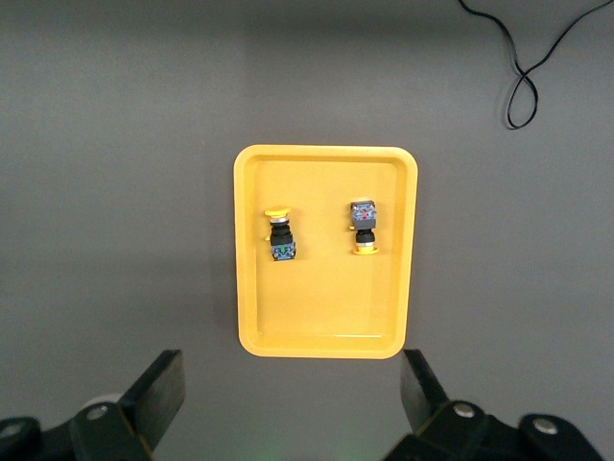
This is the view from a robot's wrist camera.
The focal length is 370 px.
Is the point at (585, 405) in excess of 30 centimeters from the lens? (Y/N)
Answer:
Y.
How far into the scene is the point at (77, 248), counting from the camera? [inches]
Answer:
23.6
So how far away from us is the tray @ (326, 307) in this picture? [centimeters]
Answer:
60.9
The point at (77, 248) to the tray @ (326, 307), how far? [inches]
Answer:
16.4
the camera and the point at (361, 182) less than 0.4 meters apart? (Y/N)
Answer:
N.
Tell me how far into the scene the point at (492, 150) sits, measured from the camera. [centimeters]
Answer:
55.0
